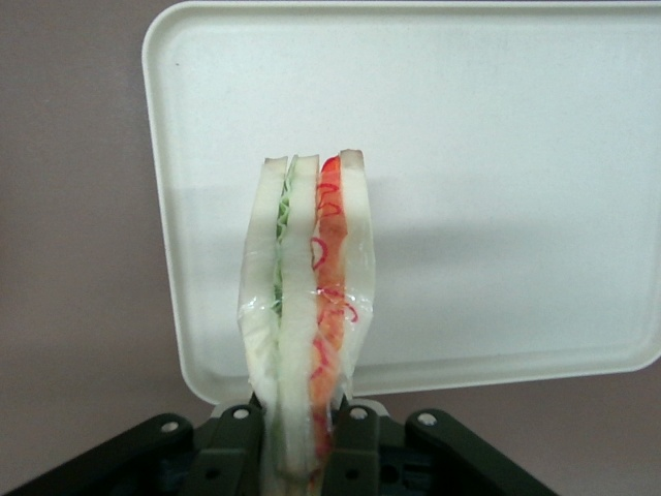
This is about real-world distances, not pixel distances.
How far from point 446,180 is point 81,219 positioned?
250mm

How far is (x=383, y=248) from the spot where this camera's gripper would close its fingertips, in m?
0.143

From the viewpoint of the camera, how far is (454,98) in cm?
26.9

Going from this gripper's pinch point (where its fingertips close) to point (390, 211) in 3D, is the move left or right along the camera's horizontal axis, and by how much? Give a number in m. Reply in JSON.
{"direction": "right", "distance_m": 0.053}

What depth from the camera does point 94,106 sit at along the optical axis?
0.252 m

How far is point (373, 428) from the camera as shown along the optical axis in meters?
0.109

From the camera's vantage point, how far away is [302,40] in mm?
252

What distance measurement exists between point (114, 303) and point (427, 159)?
24.0cm

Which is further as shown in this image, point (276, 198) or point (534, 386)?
point (534, 386)

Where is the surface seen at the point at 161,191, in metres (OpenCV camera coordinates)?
(-0.109, -0.039, 0.255)

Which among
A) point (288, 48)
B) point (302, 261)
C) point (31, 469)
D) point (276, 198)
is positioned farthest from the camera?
point (31, 469)

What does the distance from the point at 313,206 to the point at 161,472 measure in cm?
10.4

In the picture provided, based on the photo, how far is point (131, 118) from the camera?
10.05 inches

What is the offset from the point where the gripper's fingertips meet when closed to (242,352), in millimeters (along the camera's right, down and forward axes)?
(-54, 20, 129)

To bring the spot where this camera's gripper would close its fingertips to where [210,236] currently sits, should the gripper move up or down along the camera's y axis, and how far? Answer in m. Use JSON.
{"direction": "up", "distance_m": 0.064}

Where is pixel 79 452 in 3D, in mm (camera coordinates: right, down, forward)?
(-193, 151, 302)

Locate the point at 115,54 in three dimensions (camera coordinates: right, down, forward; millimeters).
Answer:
(-135, -123, 247)

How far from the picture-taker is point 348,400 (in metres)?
0.126

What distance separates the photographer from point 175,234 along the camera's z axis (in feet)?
0.878

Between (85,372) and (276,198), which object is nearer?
(276,198)

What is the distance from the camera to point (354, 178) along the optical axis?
171mm

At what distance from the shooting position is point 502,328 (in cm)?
31.0

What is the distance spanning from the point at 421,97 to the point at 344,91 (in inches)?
2.06

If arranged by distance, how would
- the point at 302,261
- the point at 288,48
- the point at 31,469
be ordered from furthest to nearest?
the point at 31,469 → the point at 288,48 → the point at 302,261

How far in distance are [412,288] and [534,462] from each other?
7.75 inches

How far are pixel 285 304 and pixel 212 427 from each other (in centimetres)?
4.6

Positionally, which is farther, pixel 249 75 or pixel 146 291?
pixel 146 291
